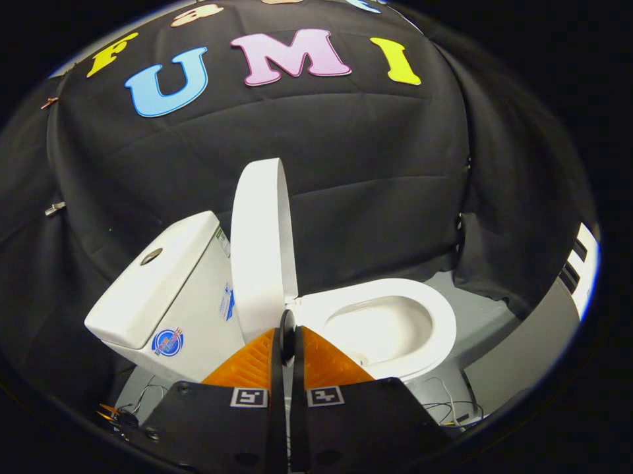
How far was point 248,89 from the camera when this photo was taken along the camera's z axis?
0.495 m

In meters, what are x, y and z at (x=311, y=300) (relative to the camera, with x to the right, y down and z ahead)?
(-0.009, 0.176, 0.502)

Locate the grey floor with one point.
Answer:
(484, 316)

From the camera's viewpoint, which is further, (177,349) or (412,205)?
(412,205)

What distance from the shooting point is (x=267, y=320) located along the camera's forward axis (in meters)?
0.135

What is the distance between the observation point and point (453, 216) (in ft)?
2.930

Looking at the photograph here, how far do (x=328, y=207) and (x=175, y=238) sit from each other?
0.527 metres

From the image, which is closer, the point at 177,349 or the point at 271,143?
the point at 177,349

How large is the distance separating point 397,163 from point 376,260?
46.5 centimetres

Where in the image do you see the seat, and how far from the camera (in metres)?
(443, 316), 0.400 metres

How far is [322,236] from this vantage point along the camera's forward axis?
2.609ft

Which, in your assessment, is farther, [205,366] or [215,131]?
[215,131]

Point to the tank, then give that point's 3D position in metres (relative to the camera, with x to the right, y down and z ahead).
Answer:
[156,283], at (-0.198, 0.066, 0.211)

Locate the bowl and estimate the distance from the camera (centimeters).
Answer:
[381,328], 51.5 centimeters

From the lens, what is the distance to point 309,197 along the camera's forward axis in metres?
0.715

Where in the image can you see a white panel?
[585,263]

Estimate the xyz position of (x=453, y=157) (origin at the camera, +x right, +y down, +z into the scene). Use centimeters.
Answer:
(61.1, -39.6, 74.1)

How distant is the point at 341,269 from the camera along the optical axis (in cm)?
88.9

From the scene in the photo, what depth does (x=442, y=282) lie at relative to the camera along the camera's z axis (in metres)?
1.021

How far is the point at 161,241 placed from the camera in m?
0.342

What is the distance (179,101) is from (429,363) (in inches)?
40.44

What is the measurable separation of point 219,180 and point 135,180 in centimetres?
32.6

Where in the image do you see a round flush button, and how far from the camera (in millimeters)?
(151, 256), 287 millimeters
